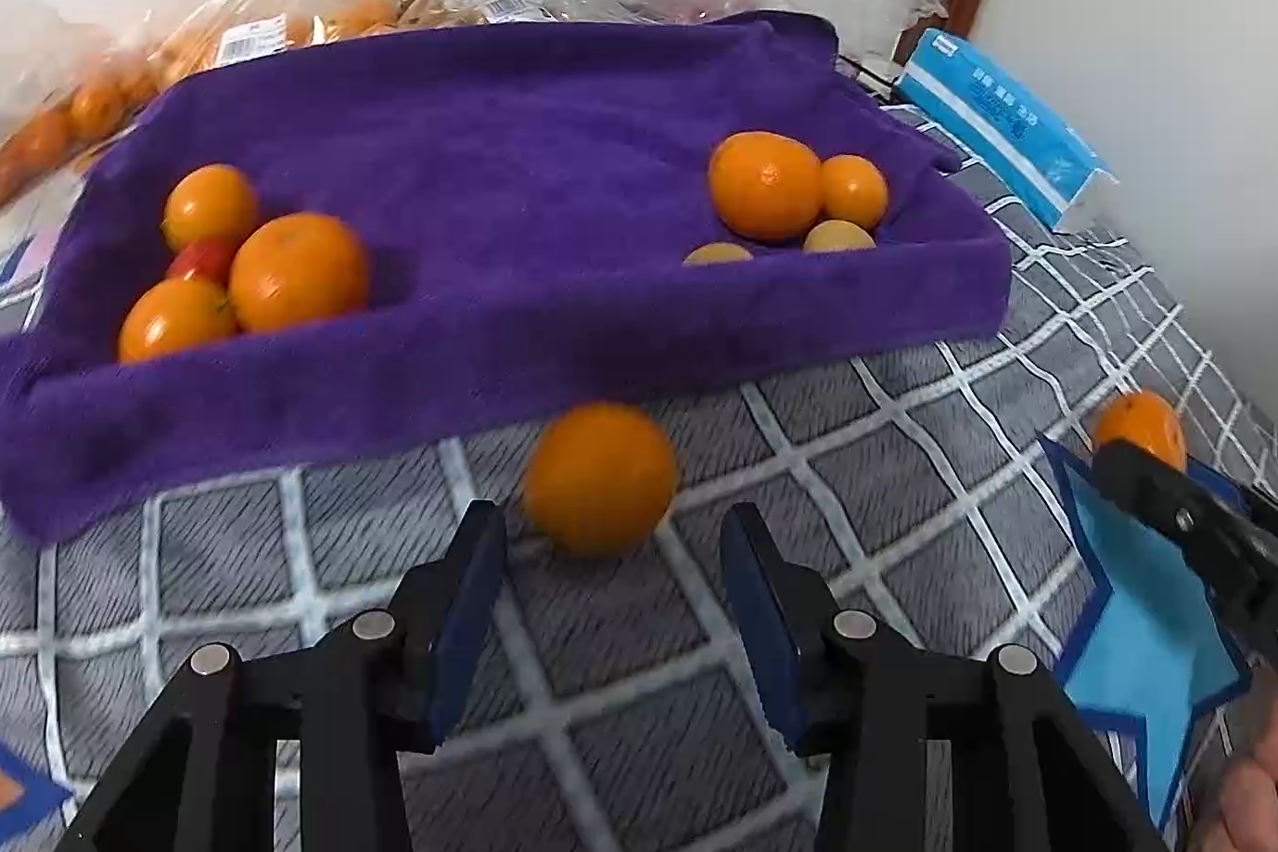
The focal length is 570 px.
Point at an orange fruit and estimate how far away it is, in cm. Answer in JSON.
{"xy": [604, 473], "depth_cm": 11.0}
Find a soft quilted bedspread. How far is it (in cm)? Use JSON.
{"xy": [614, 780], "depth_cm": 9.1}
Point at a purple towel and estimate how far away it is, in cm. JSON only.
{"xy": [517, 176], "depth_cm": 21.1}
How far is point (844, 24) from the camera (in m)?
0.38
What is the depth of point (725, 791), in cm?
9.0
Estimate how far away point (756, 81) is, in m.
0.27
